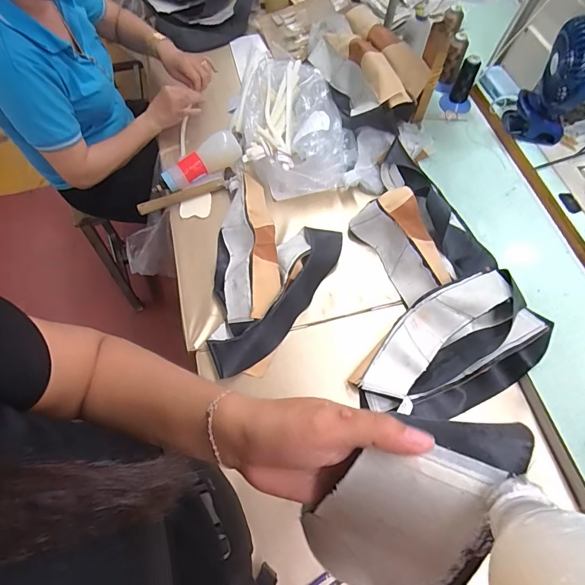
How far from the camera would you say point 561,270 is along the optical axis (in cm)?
71.0

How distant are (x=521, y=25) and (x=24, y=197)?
1.93m

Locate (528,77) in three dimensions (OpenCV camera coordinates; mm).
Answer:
(522, -477, 858)

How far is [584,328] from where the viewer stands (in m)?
0.66

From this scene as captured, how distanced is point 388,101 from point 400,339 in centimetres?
45.9

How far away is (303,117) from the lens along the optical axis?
814 mm

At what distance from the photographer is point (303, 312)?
71.2 cm

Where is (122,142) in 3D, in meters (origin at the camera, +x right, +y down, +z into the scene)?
(-0.371, -0.328, 0.848)

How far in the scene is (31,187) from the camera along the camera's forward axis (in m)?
1.73

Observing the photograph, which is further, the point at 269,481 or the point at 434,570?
the point at 269,481

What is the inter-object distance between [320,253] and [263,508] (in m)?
0.43

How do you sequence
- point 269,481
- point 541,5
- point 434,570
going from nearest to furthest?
point 434,570
point 269,481
point 541,5

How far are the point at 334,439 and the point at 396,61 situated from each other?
836 millimetres

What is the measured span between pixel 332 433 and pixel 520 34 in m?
0.98

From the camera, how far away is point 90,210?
1016 millimetres

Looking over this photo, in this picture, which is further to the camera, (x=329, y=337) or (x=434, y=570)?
(x=329, y=337)

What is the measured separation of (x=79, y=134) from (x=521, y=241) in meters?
0.91

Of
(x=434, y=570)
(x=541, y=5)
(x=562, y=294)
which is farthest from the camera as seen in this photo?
(x=541, y=5)

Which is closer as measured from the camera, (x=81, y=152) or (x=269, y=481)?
(x=269, y=481)

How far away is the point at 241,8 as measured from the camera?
41.73 inches

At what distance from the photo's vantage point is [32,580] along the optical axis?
0.574 feet

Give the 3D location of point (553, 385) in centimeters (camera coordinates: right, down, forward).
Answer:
(41.8, 14.8, 62.1)

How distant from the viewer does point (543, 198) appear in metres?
0.76
